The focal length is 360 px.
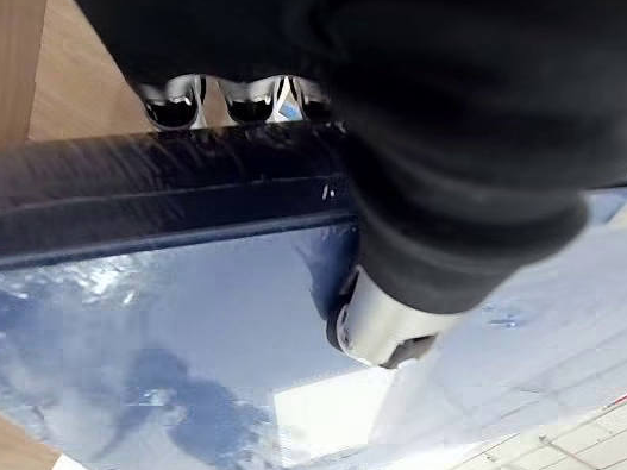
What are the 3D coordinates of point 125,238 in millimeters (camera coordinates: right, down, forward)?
(-41, 1, 79)

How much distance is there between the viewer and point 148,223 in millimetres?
82

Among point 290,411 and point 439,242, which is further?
point 290,411

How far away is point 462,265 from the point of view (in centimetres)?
6.6

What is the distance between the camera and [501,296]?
0.119 meters

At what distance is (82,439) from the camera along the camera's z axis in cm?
12.7

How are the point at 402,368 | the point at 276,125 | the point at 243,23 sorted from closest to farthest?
1. the point at 243,23
2. the point at 276,125
3. the point at 402,368

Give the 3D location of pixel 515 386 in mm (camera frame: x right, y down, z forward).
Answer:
(107, 80, 189)

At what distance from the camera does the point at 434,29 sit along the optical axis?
1.74 inches

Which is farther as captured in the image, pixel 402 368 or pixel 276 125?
pixel 402 368

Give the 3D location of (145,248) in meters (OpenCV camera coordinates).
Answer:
(-0.037, 0.003, 0.078)

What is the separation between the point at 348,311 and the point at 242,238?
3.6cm

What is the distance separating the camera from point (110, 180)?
92 mm

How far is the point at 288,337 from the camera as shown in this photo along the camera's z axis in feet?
0.361

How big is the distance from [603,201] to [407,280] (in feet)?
0.196

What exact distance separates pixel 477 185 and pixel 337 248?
4.1 centimetres

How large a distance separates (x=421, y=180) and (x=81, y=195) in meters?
0.079

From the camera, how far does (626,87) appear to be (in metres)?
0.043

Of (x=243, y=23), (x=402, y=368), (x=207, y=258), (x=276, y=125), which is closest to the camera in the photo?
(x=243, y=23)

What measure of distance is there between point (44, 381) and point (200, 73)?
0.324 ft

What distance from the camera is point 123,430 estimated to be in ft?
0.423

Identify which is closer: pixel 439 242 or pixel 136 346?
pixel 439 242

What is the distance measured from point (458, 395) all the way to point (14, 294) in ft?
0.612
